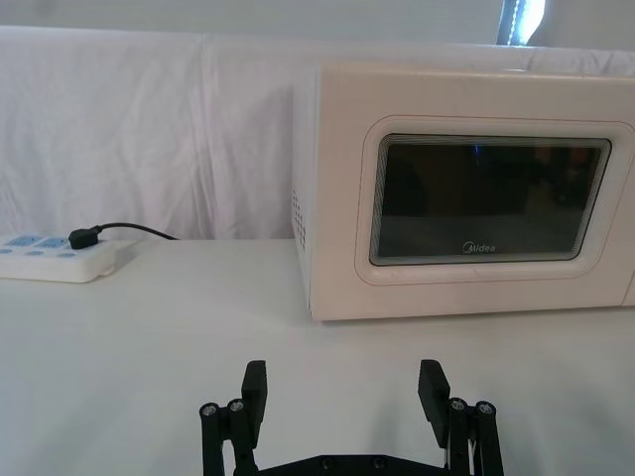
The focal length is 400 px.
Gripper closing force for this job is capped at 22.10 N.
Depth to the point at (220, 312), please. I'd say 423 millimeters.
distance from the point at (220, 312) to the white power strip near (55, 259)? It comes to 227 millimeters.
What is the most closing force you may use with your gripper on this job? 22.10 N
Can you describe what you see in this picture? A pale Midea microwave sits on a white surface in front of a white cloth, with a power strip and black plug to the left and my black gripper fingers at the bottom.
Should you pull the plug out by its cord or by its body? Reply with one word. Body
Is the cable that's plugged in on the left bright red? No, that cable is black.
